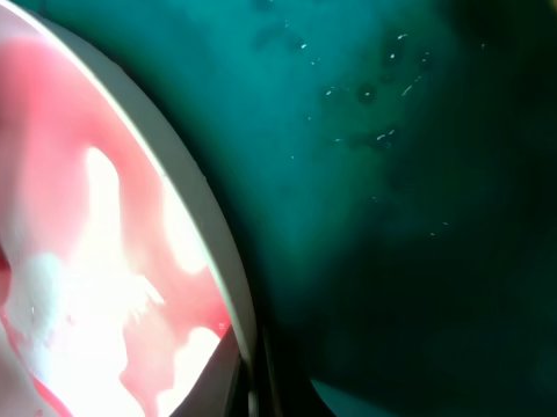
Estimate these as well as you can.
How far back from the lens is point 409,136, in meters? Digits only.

0.071

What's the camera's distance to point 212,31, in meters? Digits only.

0.083

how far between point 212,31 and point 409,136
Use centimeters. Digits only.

4.8

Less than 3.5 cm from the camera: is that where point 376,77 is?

no

